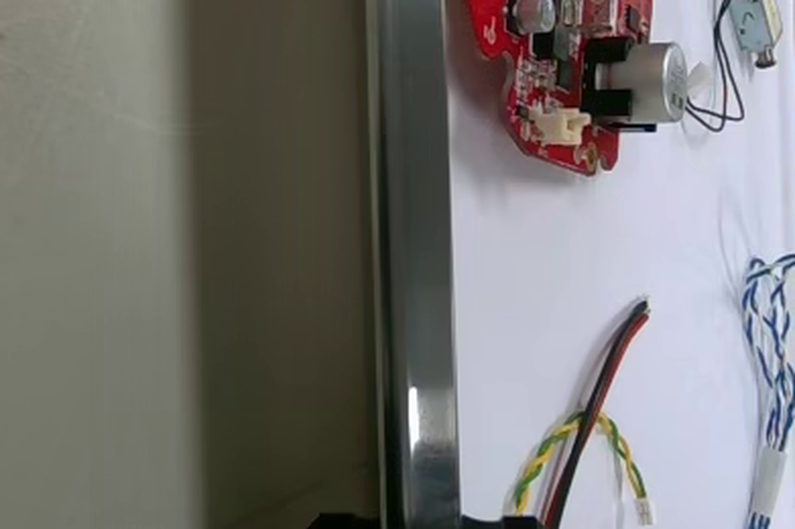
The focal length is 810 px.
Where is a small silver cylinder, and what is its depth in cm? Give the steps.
Location: (657, 80)
Endpoints: (596, 83), (686, 83)
Apparent span = 686 - 596 = 90 px
Actual span ~ 1.8 cm
Depth = focal length * actual span / apparent span = 810 * 1.8 / 90 = 16.2 cm
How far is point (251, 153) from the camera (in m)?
0.11
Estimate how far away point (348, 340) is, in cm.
12.4
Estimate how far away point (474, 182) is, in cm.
14.5
